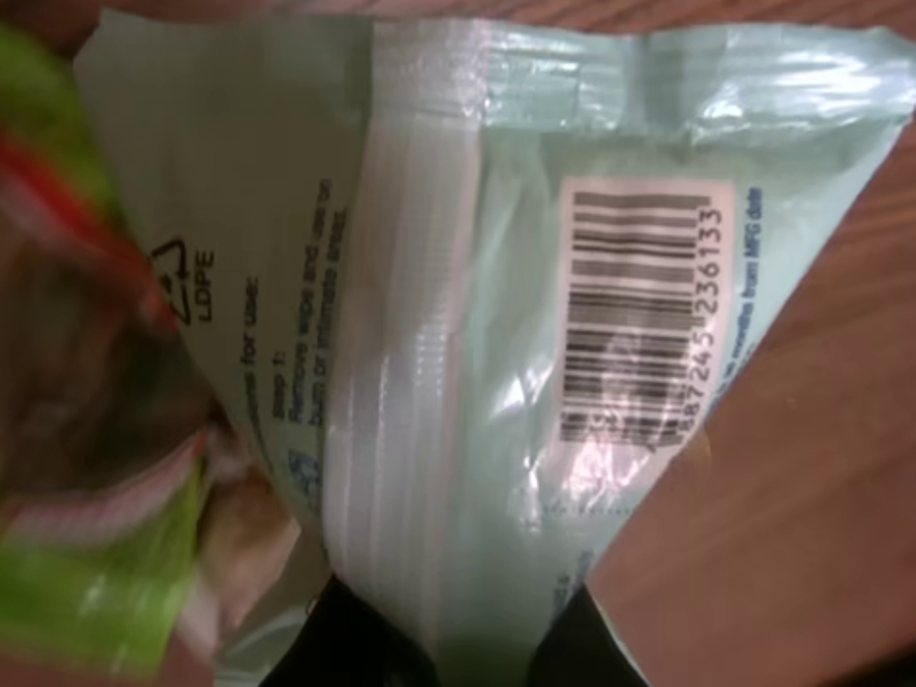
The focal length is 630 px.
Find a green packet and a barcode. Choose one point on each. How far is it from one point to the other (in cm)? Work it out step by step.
Green packet: pixel (483, 218), depth ≈ 7.0 cm
Barcode: pixel (649, 226), depth ≈ 7.0 cm
Gap across the image ≈ 1.9 cm
Depth gap = 7.0 − 7.0 = 0.0 cm
Straight-line distance = √(gap across the image² + depth gap²) = √(1.9² + 0.0²) = 1.9 cm
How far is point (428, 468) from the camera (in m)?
0.066
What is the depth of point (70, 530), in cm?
17.6
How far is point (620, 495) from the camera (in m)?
0.069
